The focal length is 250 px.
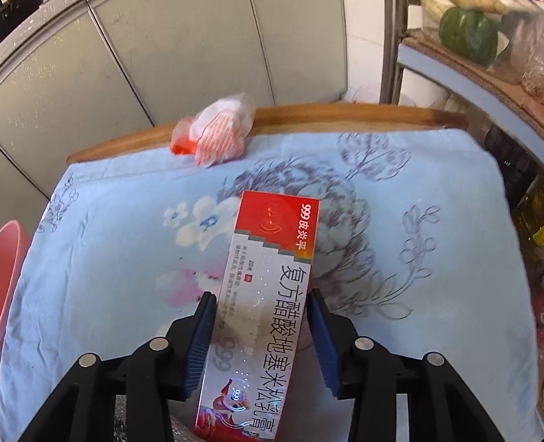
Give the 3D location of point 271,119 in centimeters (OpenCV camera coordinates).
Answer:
(0.0, -9.8, 22.8)

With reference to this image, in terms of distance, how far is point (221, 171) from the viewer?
0.202 metres

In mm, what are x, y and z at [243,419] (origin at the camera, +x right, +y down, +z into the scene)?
(-12, 91, 88)

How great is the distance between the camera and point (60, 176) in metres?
0.522

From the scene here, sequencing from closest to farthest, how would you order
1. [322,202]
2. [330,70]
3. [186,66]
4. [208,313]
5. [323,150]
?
[208,313]
[322,202]
[323,150]
[186,66]
[330,70]

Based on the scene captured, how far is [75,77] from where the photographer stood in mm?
390

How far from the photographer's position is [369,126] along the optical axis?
20.9 centimetres

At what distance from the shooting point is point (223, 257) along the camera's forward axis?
16.7 cm

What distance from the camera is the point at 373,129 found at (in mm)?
206

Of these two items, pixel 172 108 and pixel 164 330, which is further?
pixel 172 108

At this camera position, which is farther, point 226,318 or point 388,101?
point 388,101

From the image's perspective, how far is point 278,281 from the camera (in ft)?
0.382

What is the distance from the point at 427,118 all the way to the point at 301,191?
0.528 ft

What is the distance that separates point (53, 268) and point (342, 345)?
0.917 feet

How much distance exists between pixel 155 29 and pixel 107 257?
23.18 inches

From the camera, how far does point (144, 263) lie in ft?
0.569

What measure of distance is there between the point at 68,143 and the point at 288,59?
732 millimetres

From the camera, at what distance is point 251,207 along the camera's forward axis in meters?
0.128

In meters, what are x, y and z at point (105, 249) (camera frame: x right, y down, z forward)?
(-0.148, 0.024, 0.187)

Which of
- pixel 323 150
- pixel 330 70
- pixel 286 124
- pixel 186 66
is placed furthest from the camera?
pixel 330 70

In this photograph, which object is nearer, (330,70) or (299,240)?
(299,240)

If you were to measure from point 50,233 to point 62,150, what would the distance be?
0.457 m

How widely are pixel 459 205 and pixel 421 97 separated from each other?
783 mm
